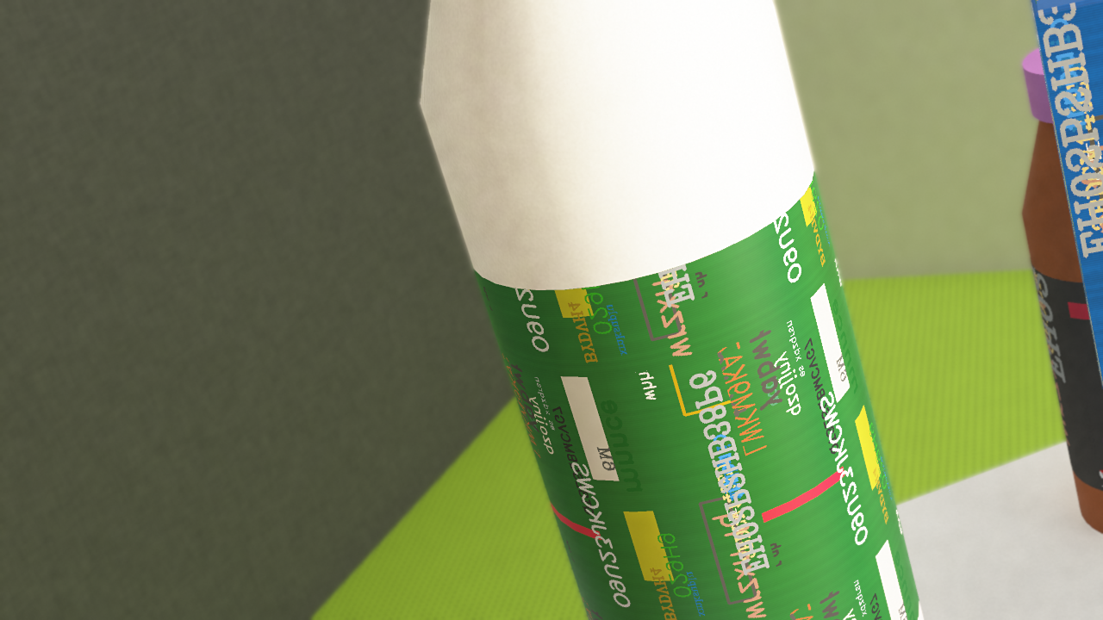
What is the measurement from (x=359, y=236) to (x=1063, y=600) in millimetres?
3217

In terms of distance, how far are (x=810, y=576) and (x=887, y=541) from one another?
2.5 centimetres

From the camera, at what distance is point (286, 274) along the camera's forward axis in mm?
3448

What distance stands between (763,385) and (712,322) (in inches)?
0.74

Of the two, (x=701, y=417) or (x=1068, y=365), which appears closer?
(x=701, y=417)

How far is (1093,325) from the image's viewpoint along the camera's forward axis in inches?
13.72

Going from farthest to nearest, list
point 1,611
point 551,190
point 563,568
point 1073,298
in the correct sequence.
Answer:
point 563,568, point 1,611, point 1073,298, point 551,190

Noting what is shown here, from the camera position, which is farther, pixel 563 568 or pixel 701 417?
pixel 563 568

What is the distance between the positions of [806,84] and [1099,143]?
370.7 cm

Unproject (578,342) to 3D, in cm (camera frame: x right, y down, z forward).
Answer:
(0.5, 0.7, 36.8)

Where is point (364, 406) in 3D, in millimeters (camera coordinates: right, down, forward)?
(-372, 192, 3634)

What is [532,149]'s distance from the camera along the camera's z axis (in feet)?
1.153

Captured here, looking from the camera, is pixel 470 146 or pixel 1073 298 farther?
pixel 1073 298

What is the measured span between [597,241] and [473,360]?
3621 mm

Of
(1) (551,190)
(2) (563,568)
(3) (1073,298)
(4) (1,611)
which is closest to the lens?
(1) (551,190)

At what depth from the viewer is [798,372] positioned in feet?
1.232

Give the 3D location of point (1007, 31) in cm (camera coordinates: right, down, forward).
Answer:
(92.7, -56.6, 371.9)

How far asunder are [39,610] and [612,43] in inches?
107.57

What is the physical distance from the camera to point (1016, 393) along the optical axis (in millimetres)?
3482

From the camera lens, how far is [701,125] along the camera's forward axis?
35.1cm

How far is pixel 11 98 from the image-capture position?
2893mm

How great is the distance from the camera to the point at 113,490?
119.86 inches

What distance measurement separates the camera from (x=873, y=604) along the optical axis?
401 mm
